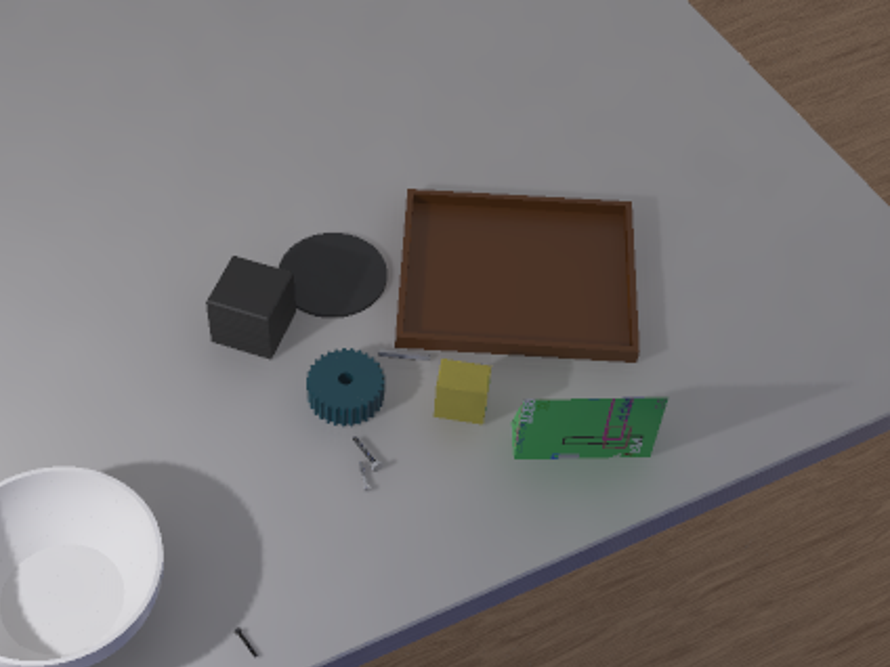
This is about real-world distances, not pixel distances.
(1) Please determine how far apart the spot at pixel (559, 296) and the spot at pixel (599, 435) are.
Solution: 15.5 cm
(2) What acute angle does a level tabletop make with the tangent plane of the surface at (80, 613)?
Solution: 0°
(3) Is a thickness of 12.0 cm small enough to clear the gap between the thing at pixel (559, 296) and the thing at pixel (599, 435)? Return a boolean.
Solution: false
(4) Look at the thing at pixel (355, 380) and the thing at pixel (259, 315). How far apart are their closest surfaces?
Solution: 3.7 cm
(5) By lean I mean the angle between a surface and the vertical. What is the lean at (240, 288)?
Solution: 90°
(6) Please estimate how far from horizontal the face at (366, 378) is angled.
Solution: 0°
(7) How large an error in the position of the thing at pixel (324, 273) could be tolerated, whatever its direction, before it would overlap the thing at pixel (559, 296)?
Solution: 1.1 cm
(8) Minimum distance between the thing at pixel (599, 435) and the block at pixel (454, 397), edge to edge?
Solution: 2.0 cm
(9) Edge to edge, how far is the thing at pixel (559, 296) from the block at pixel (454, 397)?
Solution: 3.8 cm
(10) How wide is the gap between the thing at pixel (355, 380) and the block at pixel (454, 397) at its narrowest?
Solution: 3.9 cm
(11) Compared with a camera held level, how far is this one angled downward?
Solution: 51°
